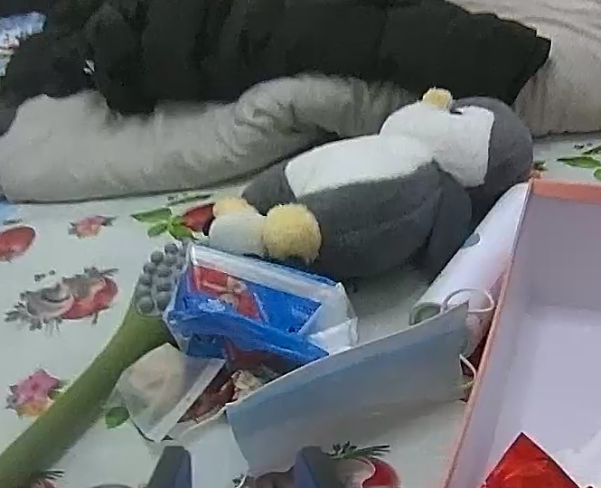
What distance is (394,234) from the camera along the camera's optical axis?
0.55 m

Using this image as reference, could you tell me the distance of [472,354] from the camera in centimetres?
51.2

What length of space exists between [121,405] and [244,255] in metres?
0.16

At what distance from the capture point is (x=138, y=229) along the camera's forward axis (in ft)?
2.44

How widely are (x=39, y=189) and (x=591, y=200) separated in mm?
668

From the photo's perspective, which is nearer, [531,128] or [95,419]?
[95,419]

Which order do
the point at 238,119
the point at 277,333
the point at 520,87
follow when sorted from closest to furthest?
1. the point at 277,333
2. the point at 520,87
3. the point at 238,119

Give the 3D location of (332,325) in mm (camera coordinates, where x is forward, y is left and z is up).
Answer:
(489, -23, -59)

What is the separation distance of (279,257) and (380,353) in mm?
138

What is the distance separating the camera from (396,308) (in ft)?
1.91

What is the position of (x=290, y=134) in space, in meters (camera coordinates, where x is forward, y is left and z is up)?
(0.795, 0.011, 0.131)

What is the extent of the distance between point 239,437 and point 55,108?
68.4 centimetres

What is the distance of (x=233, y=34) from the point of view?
0.82 meters

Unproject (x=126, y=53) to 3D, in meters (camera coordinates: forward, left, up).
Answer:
(0.823, 0.220, 0.249)

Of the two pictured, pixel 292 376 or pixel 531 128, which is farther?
pixel 531 128

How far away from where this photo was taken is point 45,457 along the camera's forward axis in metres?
0.48

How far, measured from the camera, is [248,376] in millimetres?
501

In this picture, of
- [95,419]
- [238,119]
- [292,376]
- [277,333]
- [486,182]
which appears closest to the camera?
[292,376]

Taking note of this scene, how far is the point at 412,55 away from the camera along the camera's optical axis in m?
0.71

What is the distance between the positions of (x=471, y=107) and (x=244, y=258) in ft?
0.95

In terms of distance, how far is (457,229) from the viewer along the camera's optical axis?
59.5 cm

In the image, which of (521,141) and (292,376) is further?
(521,141)

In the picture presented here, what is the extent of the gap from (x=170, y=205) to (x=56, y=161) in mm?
191
